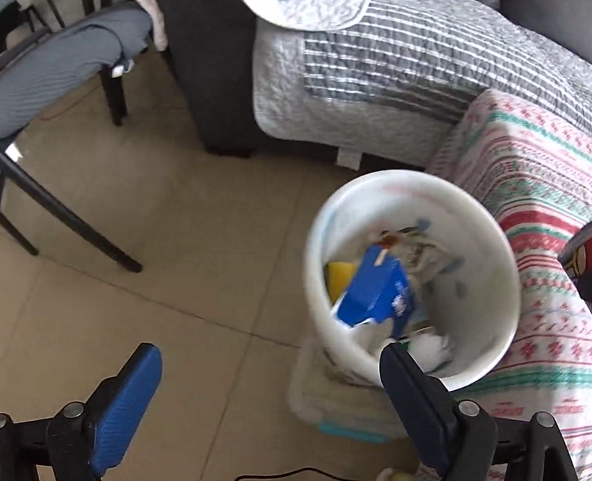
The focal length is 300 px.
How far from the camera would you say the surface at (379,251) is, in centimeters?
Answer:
approx. 22.7 centimeters
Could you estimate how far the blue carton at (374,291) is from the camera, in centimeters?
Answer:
approx. 20.9 centimeters
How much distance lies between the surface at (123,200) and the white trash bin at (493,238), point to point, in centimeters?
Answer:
approx. 72.7 centimeters
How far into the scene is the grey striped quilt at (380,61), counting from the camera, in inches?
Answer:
approx. 15.2 inches
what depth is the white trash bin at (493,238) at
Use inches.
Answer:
approx. 9.1 inches
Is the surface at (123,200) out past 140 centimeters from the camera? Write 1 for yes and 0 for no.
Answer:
0
